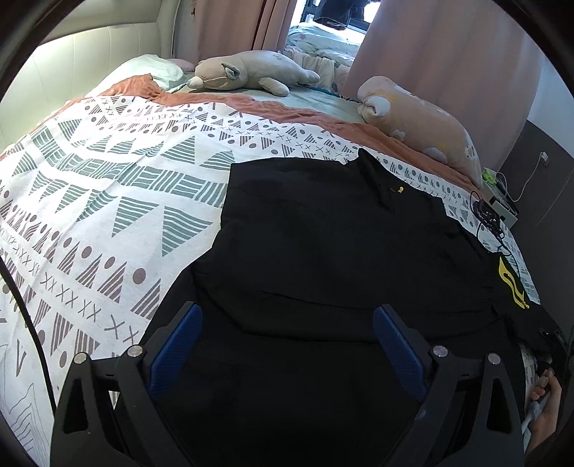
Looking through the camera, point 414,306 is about 22 cm away.
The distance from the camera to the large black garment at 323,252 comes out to 24 cm.
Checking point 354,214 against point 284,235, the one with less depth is point 284,235.
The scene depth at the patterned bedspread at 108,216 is 22 cm.
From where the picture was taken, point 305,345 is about 17 cm away.
